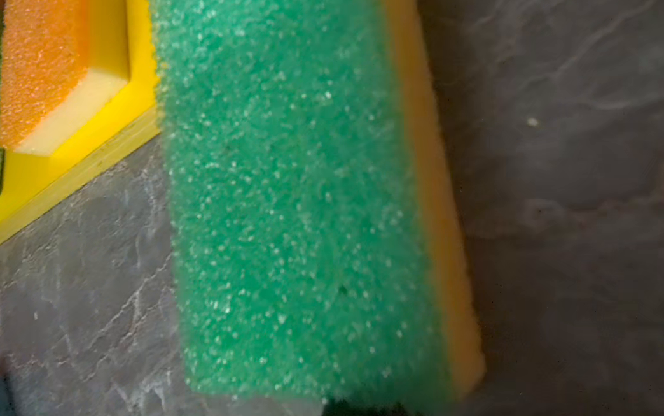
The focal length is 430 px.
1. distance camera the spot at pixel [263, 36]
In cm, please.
9.2
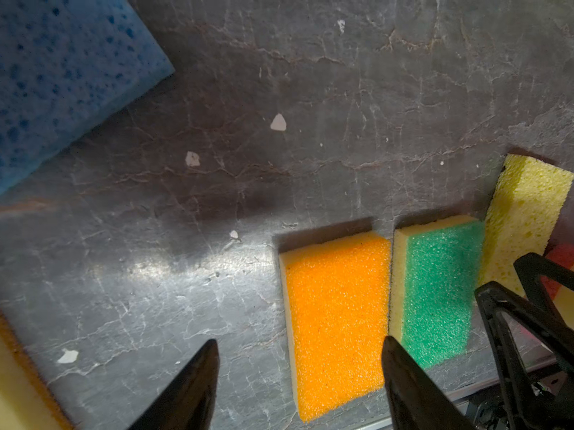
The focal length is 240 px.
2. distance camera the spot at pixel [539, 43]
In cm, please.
17.0
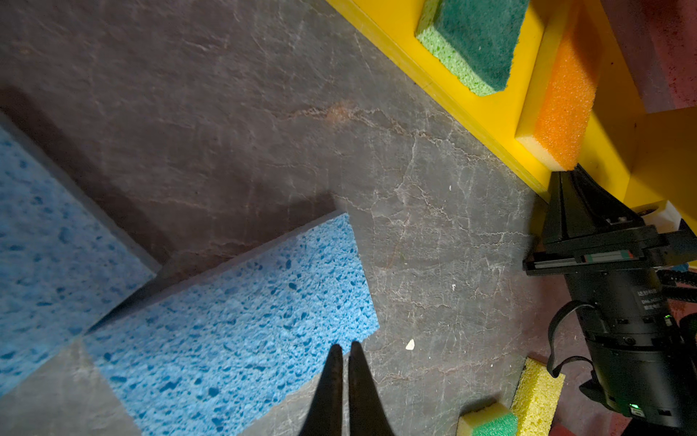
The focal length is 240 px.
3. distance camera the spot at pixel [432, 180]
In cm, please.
18.8
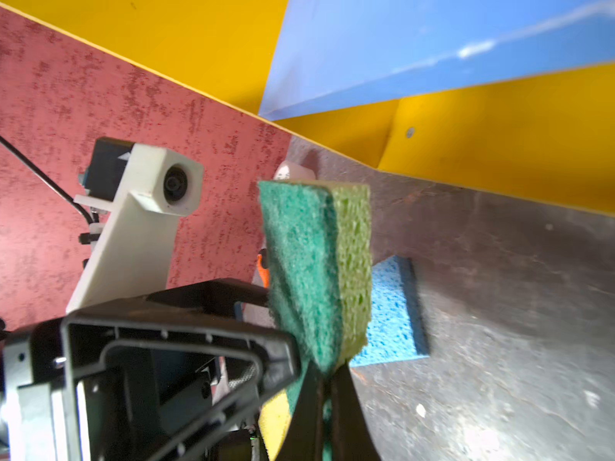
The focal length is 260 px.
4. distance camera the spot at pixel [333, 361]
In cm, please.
8.0
